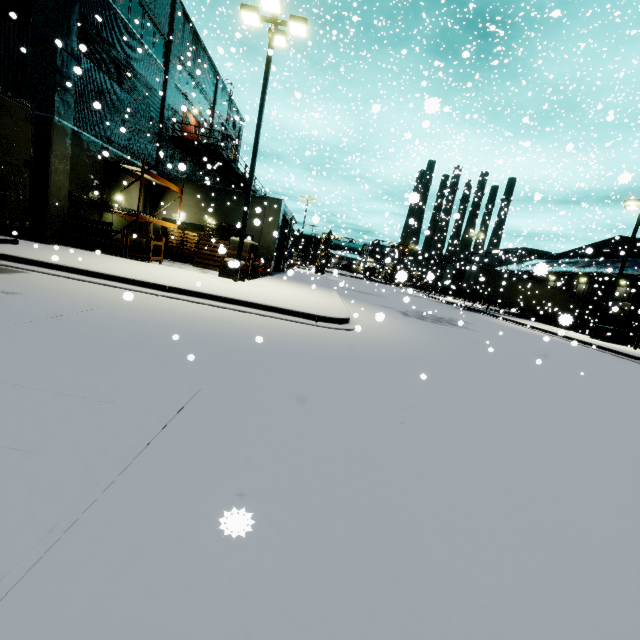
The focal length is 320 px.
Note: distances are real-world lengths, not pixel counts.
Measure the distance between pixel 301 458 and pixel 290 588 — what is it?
3.72 ft

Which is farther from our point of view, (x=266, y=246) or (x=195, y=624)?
(x=266, y=246)

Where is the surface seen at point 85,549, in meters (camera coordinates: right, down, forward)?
(-1.23, 1.20, 1.67)

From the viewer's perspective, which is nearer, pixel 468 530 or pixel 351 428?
pixel 468 530

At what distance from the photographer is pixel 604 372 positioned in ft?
35.7

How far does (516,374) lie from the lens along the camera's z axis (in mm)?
7824

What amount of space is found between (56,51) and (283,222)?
16486 millimetres

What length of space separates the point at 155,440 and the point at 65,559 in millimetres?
1075

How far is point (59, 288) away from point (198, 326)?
12.0 ft

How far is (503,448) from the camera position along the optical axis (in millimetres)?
3758

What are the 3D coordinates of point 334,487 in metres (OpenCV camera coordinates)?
(0.11, 1.31, 2.51)

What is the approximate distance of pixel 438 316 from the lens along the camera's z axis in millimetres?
19297

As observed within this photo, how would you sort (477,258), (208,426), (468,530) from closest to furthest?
(468,530) → (208,426) → (477,258)

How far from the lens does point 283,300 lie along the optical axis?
10.7m

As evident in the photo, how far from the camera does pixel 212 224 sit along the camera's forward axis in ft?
61.8

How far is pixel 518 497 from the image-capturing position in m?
2.88

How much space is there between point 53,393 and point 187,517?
81.4 inches

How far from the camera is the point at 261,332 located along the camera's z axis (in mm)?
6930

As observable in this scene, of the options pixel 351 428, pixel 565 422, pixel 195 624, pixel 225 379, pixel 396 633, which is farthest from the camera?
pixel 565 422

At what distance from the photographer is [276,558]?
1.82 metres

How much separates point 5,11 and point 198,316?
1520 centimetres

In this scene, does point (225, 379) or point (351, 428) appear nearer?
point (351, 428)

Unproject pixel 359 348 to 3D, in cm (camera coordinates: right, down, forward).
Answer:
(90, 65, 728)
